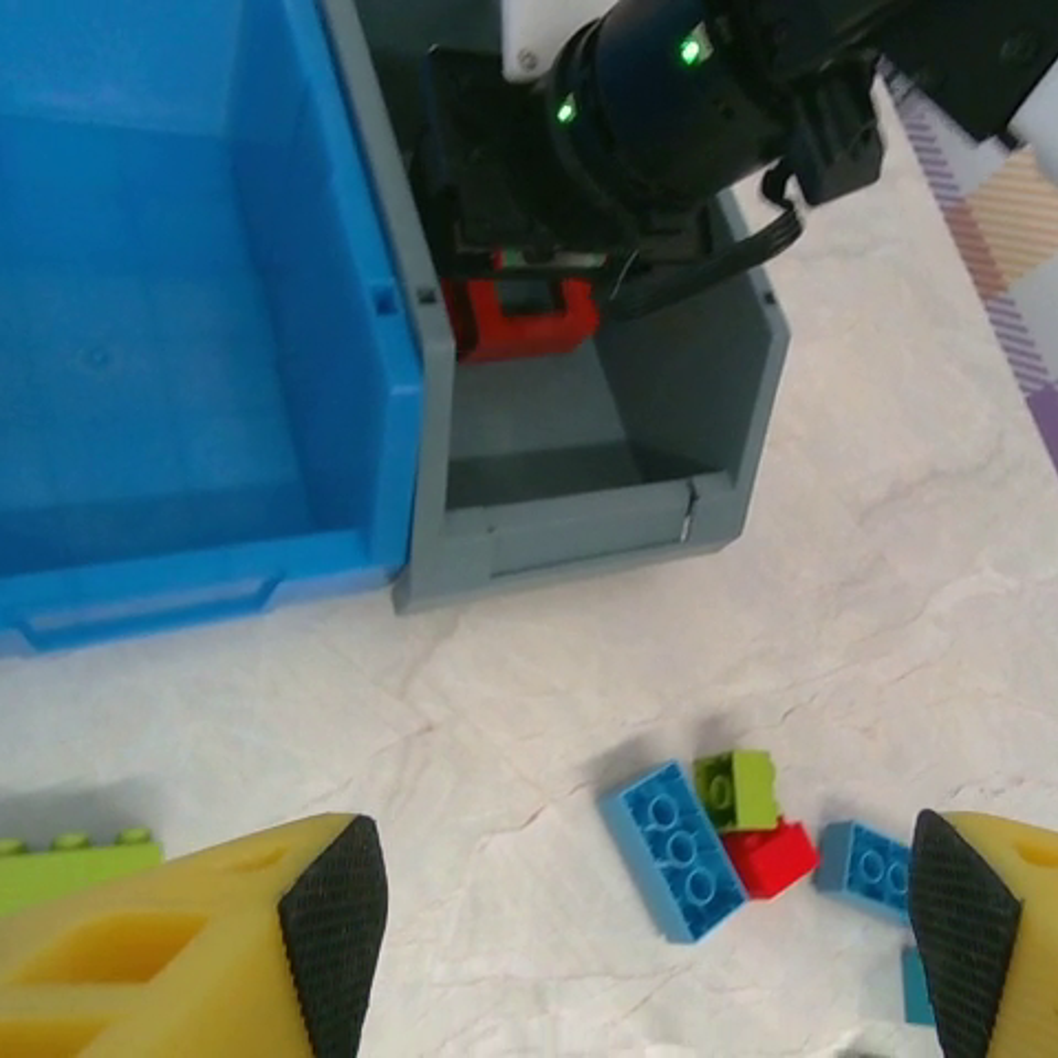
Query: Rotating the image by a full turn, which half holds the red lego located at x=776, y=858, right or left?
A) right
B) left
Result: A) right
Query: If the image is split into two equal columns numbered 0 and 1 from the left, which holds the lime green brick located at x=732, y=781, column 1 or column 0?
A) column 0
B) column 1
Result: B) column 1
